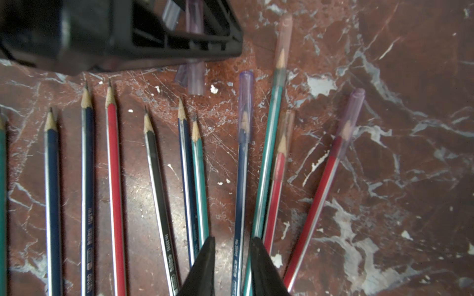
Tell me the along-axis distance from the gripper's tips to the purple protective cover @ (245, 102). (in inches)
Moving straight along its axis, the tool tip reaches the level of the purple protective cover @ (245, 102) after 2.3 in.

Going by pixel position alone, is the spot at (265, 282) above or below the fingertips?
The spot at (265, 282) appears below the fingertips in the picture.

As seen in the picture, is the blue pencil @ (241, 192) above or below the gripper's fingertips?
In the picture, the blue pencil @ (241, 192) is above the gripper's fingertips.

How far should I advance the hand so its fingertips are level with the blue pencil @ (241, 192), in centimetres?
In the pointing direction, the distance still to close between the jaws and the blue pencil @ (241, 192) is 3.3 cm.

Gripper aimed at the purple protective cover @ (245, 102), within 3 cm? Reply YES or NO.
NO

